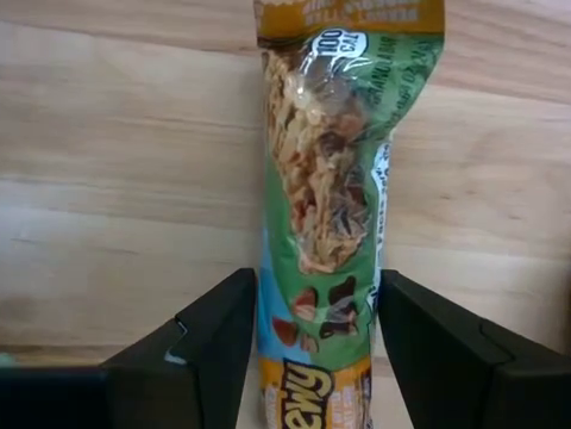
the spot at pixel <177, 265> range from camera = 103 millimeters
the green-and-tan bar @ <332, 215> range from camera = 81 millimeters
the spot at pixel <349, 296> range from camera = 86 millimeters
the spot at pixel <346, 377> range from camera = 89 millimeters
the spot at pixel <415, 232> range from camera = 107 millimeters
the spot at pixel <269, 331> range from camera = 92 millimeters
